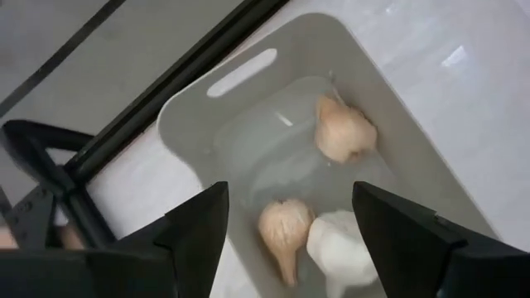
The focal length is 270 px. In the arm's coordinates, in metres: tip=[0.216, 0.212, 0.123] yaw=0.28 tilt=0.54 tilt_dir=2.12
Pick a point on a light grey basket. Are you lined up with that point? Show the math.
Light grey basket: at (248, 70)
Spot straight below the gripper: (301, 198)
Gap right in the image ≈ -0.040 m
Gap up in the image ≈ 0.101 m
Image right, in the arm's axes = (cos(yaw), sin(yaw)) = (cos(0.28), sin(0.28)) = (0.961, 0.276)
Image up, in the arm's axes = (-sin(yaw), cos(yaw)) = (-0.276, 0.961)
Move = gap right × image right + gap up × image up = -0.040 × (0.961, 0.276) + 0.101 × (-0.276, 0.961) = (-0.066, 0.086) m
Goal = tip + move = (0.216, 0.212) + (-0.066, 0.086) = (0.150, 0.298) m
Length of the move = √((-0.066)² + 0.086²) = 0.108 m
Lined up (within 0.02 m)? 0.108 ≥ 0.02, so no
